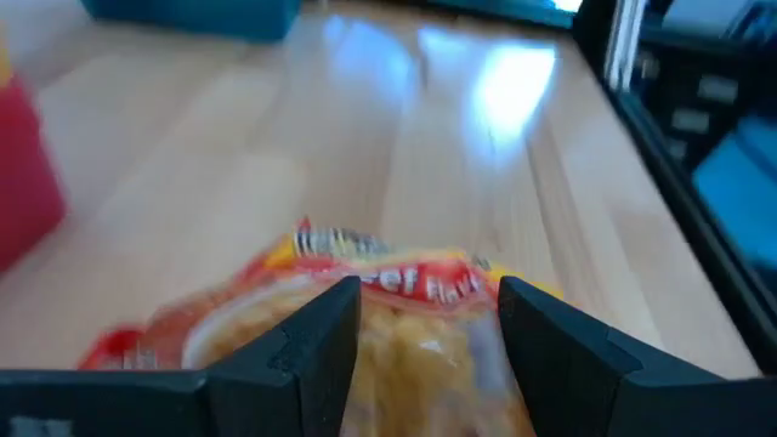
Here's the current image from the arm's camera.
jaw tip to the red bin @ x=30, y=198 distance: 0.178 metres
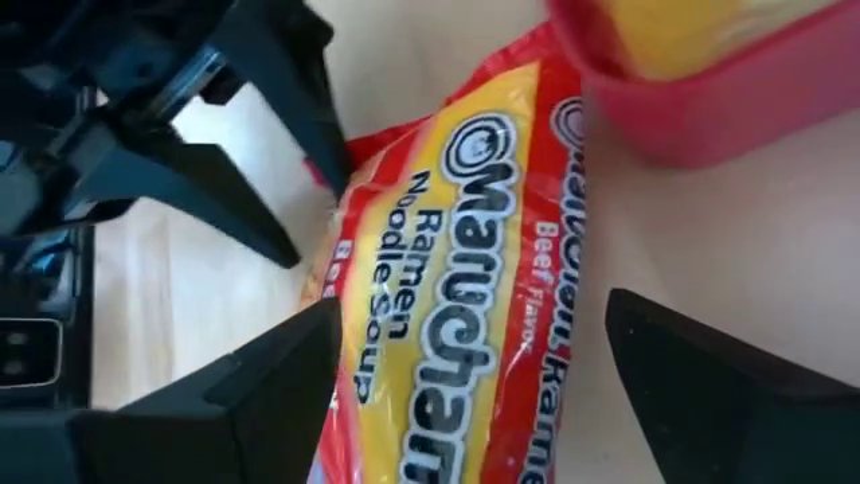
jaw tip to the red-and-yellow Maruchan packet distance: 0.016 metres
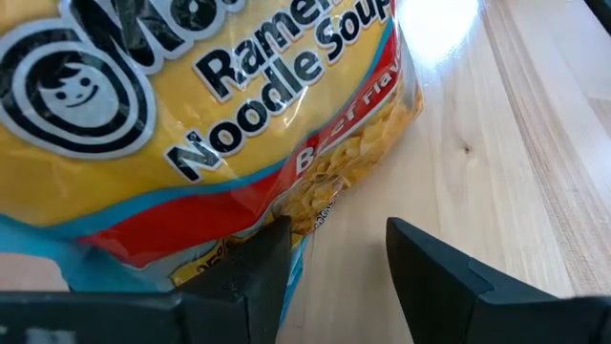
jaw tip to the yellow Maruchan packet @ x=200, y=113 distance: 0.063 metres
